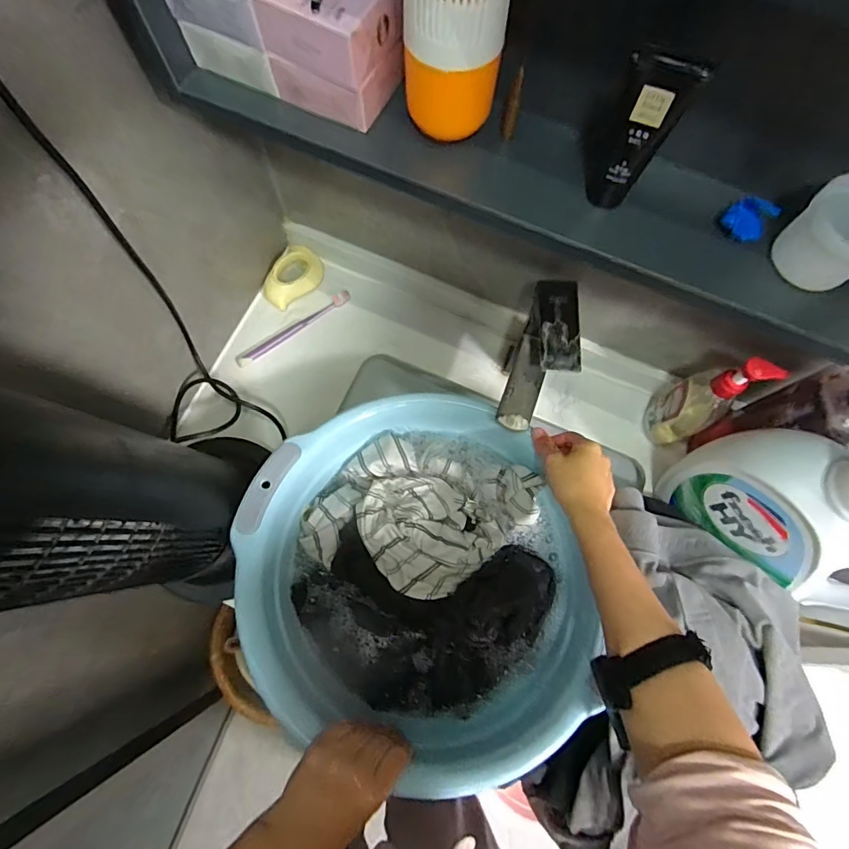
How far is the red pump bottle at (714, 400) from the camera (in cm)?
55.9
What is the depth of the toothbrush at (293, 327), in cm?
69.6
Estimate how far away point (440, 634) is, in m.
0.499
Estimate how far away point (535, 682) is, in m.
0.455
